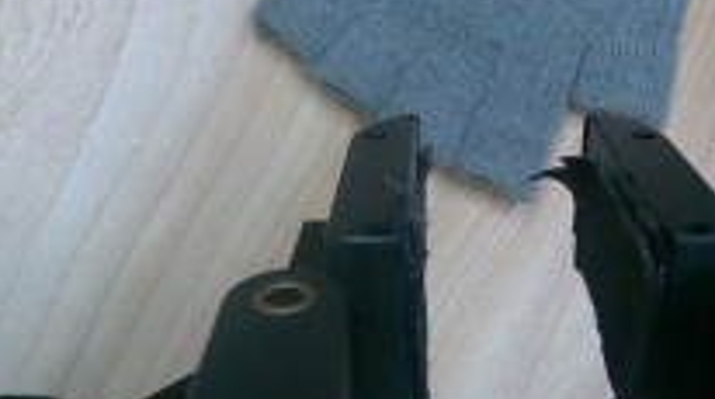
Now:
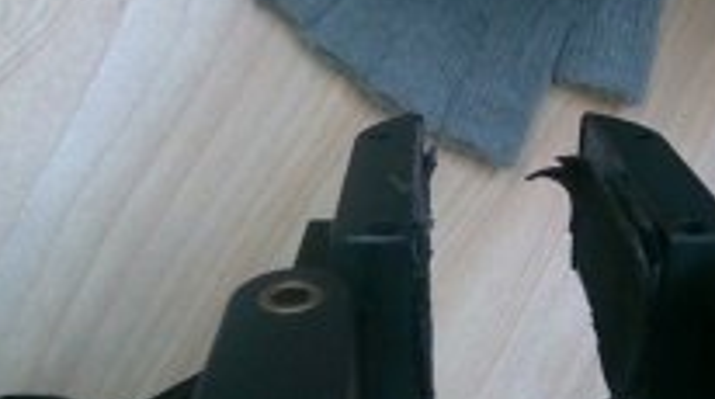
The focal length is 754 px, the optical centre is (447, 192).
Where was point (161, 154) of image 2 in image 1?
[165, 201]
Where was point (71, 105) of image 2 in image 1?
[69, 153]
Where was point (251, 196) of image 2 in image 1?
[260, 241]
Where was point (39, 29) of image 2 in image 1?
[34, 73]
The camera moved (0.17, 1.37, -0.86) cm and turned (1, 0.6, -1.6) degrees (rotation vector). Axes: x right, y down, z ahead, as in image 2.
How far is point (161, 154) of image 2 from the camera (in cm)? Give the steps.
Same point in image 1: (165, 201)
Lens distortion: small
With the camera's turn undone = (165, 201) rotated by (-1, -0.6, 1.6) degrees = (156, 206)
Disparity in y = 206 − 154 = 52 px
Pixels from centre = 206 − 192 = 14 px
Depth = (focal length × move down − pixels from centre × move ahead) / disparity = (754 × 1.37 − 14 × (-0.86)) / 52 = (1032.98 − (-12.04)) / 52 = 1045.02 / 52 = 20.1 cm
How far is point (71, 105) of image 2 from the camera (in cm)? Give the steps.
Same point in image 1: (69, 153)
Lens distortion: small
With the camera's turn undone = (69, 153) rotated by (-1, -0.6, 1.6) degrees = (60, 155)
Disparity in y = 155 − 105 = 50 px
Pixels from centre = 155 − 192 = -37 px
Depth = (focal length × move down − pixels from centre × move ahead) / disparity = (754 × 1.37 − (-37) × (-0.86)) / 50 = (1032.98 − 31.82) / 50 = 1001.16 / 50 = 20.0 cm
